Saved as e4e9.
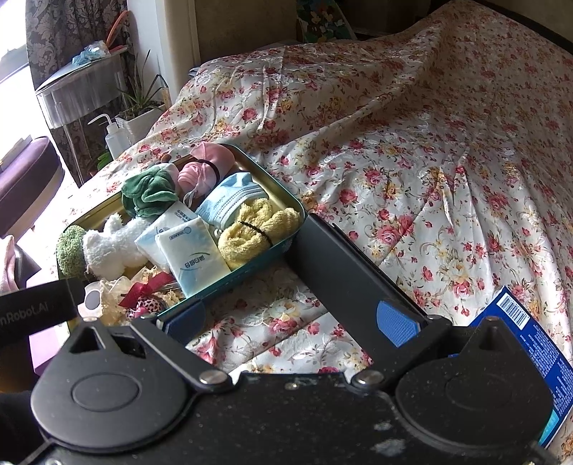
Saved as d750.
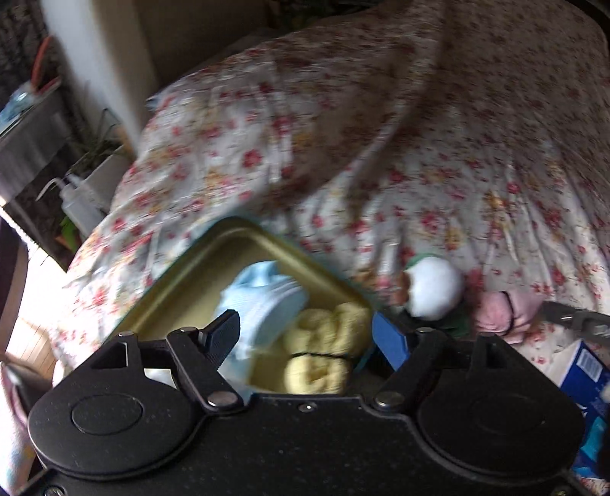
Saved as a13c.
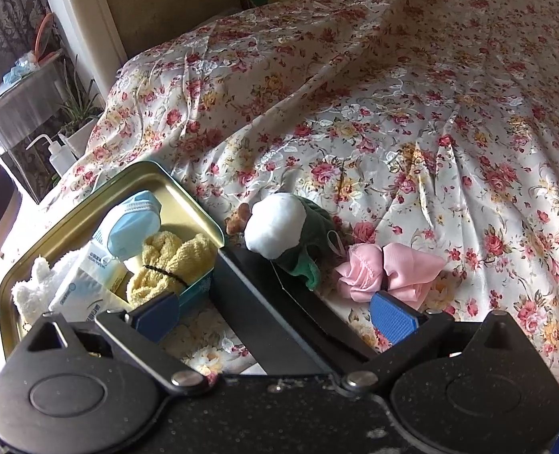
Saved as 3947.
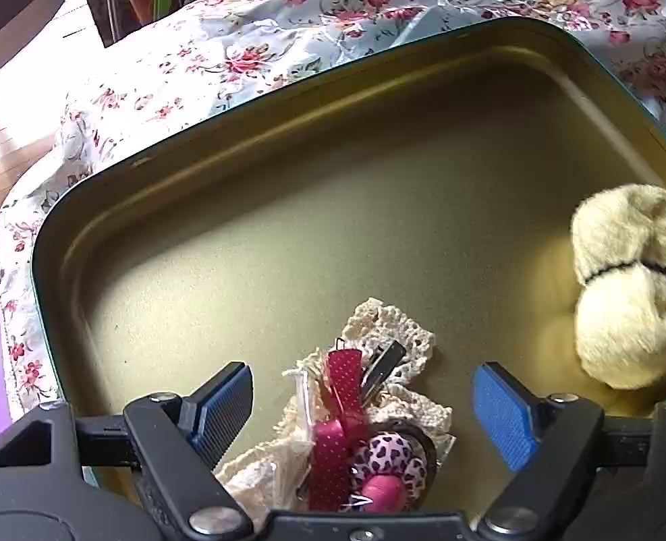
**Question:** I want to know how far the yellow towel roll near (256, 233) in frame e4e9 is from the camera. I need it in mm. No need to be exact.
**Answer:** 267 mm

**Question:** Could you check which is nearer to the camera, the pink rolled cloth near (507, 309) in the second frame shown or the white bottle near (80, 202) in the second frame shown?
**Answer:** the pink rolled cloth

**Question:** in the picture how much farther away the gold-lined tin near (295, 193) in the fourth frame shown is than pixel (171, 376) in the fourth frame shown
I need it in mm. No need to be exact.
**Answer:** 36 mm

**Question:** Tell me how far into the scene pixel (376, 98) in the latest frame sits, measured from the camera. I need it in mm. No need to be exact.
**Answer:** 249 mm

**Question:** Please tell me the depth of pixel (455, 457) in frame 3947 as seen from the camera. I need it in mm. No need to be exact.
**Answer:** 178 mm

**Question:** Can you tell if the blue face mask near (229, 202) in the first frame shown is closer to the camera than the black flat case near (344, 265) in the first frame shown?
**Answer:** nope

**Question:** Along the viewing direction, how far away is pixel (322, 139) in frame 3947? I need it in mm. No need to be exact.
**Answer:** 243 mm

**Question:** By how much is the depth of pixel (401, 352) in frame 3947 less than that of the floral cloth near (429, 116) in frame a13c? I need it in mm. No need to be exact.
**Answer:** 138 mm

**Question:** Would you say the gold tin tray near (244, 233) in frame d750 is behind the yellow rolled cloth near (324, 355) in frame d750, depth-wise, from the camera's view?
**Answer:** yep

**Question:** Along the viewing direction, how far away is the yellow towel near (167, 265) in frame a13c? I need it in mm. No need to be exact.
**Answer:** 246 mm

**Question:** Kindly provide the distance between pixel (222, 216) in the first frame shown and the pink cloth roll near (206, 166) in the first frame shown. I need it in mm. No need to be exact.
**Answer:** 82 mm

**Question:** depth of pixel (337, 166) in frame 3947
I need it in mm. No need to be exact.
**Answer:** 237 mm

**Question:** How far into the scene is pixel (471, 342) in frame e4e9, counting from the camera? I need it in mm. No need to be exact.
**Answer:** 64 mm

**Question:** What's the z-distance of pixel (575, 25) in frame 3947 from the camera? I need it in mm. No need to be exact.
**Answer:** 272 mm

